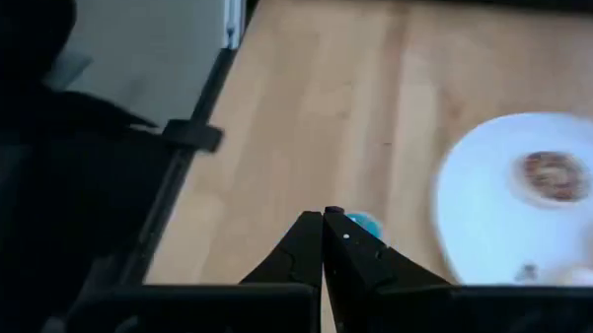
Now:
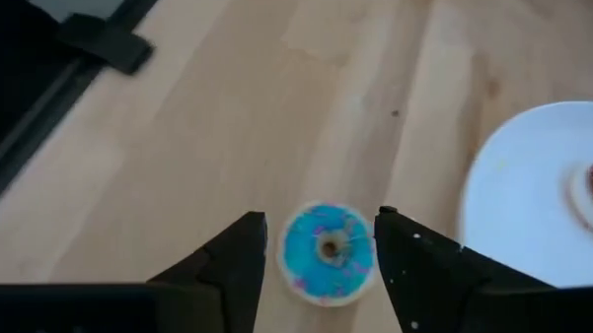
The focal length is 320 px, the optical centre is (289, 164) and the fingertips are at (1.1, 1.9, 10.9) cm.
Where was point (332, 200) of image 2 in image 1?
[353, 210]
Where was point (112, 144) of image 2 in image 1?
[213, 196]
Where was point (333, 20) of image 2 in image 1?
[334, 85]
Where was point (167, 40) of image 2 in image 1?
[230, 124]
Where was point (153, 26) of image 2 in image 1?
[218, 116]
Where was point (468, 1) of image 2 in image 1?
[430, 48]
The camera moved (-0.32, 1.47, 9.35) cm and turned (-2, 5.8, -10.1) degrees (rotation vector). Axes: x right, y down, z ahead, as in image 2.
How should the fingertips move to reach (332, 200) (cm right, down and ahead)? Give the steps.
Match in image 1: (353, 210)
Lens distortion: small
Corrected for the turn = (353, 210) rotated by (2, -5.8, 10.1) degrees = (312, 206)
Disparity in x = 312 - 332 = -20 px
Pixels from centre = 312 - 289 = 23 px
Depth = (focal length * move right - pixels from centre * move ahead) / disparity = (320 * (-0.32) - 23 * 9.35) / (-20) = (-102.4 - 215.05) / (-20) = -317.45 / (-20) = 15.9 cm
Right of the camera = (x - centre x) * depth / focal length = (332 - 289) * 15.9 / 320 = 2.1 cm
Down from the camera = (y - centre y) * depth / focal length = (200 - 164) * 15.9 / 320 = 1.8 cm
Offset = (right, down, depth) - fingertips = (2.1, 1.8, 15.9) - (1.1, 1.9, 10.9) = (1.0, -0.1, 5.0) cm
Between the fingers? no
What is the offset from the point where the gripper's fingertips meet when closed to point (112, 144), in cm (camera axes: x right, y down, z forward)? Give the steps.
Match in image 1: (213, 196)
Lens distortion: small
Corrected for the turn = (213, 196) rotated by (2, -5.8, 10.1) degrees = (175, 169)
Disparity in x = 175 - 112 = 63 px
Pixels from centre = 175 - 289 = -114 px
Depth = (focal length * move right - pixels from centre * move ahead) / disparity = (320 * (-0.32) - (-114) * 9.35) / 63 = (-102.4 - (-1065.9)) / 63 = 963.5 / 63 = 15.3 cm
Right of the camera = (x - centre x) * depth / focal length = (112 - 289) * 15.3 / 320 = -8.5 cm
Down from the camera = (y - centre y) * depth / focal length = (144 - 164) * 15.3 / 320 = -1.0 cm
Offset = (right, down, depth) - fingertips = (-8.5, -1.0, 15.3) - (1.1, 1.9, 10.9) = (-9.6, -2.9, 4.4) cm
Between the fingers? no
